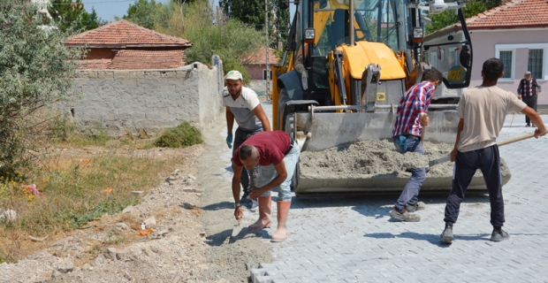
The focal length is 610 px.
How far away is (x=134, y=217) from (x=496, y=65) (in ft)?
14.6

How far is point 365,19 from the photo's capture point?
30.3 feet

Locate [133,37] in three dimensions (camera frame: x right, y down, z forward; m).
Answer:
(-6.64, -4.89, 28.56)

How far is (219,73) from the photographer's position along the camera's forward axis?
27141mm

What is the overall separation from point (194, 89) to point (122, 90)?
6.17 ft

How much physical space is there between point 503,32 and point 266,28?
74.1ft

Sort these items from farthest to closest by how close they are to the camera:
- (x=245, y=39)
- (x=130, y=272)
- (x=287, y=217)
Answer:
(x=245, y=39) > (x=287, y=217) > (x=130, y=272)

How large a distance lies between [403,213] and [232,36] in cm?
4347

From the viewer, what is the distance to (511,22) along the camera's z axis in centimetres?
2348

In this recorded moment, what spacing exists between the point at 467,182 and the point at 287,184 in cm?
179

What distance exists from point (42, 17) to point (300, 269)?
668 cm

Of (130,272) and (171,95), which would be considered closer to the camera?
(130,272)

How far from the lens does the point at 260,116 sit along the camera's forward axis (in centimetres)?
729

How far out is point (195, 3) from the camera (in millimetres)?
56281

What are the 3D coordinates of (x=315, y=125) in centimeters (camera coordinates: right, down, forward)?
(54, -22, 797)

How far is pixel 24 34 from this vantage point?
9172mm

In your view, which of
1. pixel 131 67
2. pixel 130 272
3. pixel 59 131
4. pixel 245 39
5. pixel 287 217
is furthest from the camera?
pixel 245 39

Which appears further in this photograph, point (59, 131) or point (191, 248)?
point (59, 131)

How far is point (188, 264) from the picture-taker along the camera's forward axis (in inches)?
226

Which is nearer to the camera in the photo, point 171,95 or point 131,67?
point 171,95

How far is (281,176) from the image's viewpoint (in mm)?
5961

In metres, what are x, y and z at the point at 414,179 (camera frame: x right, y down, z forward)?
(1.66, 0.44, 7.14)

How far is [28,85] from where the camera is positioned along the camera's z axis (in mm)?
8781
